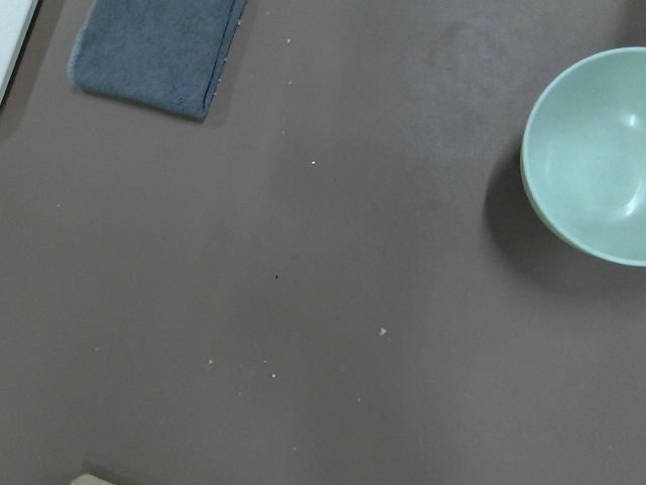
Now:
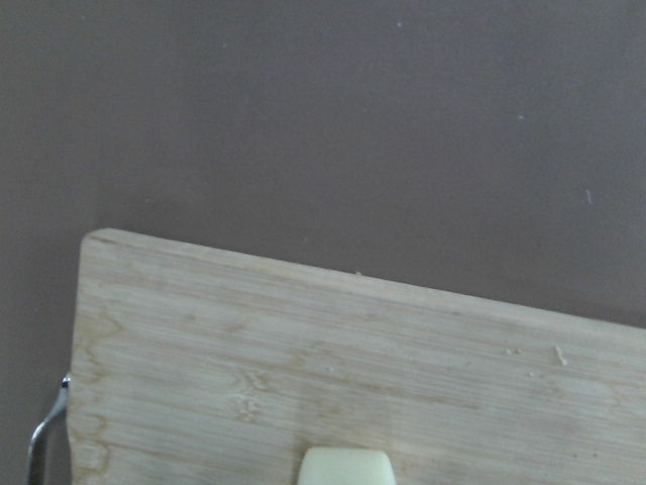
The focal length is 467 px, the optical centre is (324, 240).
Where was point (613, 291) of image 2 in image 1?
out of view
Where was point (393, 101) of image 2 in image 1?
[233, 432]
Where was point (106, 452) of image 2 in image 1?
out of view
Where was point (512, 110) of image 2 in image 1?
[291, 446]
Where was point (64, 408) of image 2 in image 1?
out of view
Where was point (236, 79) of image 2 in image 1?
[160, 408]
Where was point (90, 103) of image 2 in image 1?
[89, 408]
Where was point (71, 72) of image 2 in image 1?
[84, 392]
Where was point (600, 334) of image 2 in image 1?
out of view
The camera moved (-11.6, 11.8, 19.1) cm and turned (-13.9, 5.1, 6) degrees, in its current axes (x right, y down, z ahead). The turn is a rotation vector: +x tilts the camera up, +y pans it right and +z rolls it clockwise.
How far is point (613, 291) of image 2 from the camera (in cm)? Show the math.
Match in image 1: out of view, so can't triangulate
Estimated depth ≈ 18.6 cm
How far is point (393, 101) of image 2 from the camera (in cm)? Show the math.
Match in image 1: (233, 432)
Lens distortion: small
Corrected for the turn = (233, 432) rotated by (13.9, -5.1, -6) degrees = (211, 322)
Parallax in y = 322 - 101 = 221 px
Pixels from centre = 322 - 240 = 82 px
Depth = (focal length * move down - pixels from centre * move ahead) / parallax = (467 * 11.8 - 82 * 19.1) / 221 = (5510.6 - 1566.2) / 221 = 3944.4 / 221 = 17.8 cm
